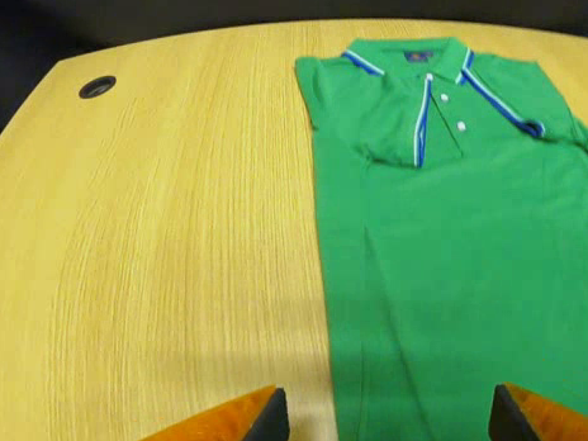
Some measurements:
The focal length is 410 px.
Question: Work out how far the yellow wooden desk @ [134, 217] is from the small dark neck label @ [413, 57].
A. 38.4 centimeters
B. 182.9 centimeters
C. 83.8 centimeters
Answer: A

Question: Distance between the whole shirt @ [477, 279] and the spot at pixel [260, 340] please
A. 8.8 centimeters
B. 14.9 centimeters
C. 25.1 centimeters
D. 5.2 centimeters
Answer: B

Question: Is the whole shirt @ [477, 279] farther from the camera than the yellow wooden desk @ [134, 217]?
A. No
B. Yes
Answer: A

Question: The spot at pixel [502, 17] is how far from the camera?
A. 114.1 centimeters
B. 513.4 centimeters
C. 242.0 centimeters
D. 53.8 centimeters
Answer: D

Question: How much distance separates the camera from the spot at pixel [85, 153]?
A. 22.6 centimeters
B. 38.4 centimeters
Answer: B

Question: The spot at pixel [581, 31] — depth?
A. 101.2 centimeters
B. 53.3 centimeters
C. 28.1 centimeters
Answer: B

